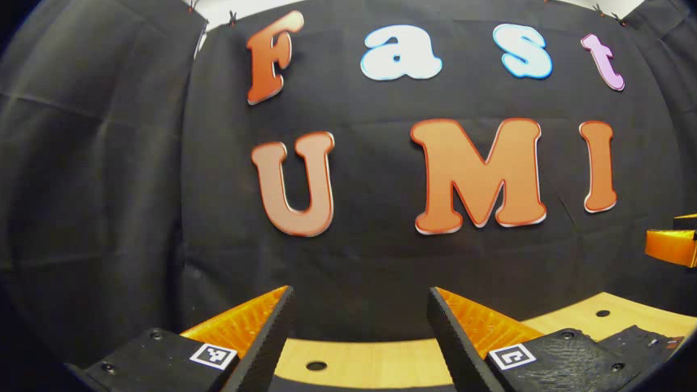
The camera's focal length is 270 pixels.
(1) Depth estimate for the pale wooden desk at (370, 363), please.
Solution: The pale wooden desk at (370, 363) sits about 547 mm away.
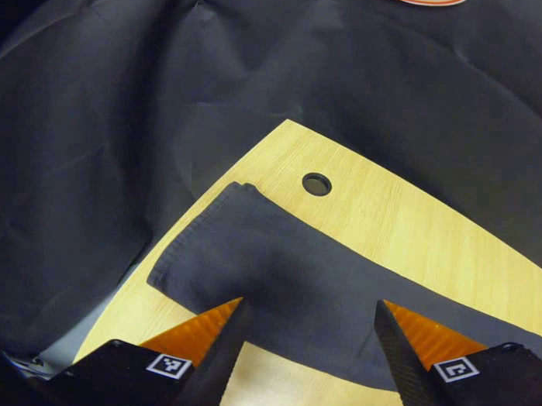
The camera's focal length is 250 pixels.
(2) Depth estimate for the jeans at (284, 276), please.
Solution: The jeans at (284, 276) sits about 323 mm away.
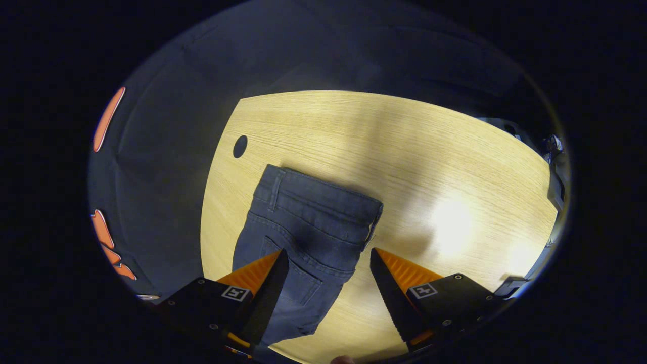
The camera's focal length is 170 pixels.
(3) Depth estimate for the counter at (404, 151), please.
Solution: The counter at (404, 151) sits about 152 mm away.
